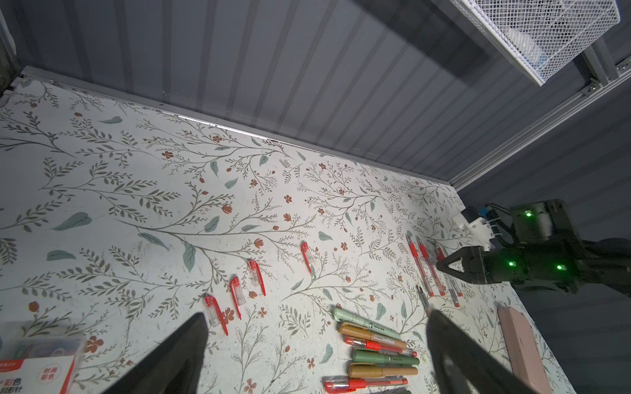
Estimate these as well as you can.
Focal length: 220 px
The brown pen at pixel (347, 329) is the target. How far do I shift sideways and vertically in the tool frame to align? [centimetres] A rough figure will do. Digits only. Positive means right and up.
[5, -24]
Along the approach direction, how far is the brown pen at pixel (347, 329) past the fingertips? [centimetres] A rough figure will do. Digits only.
16
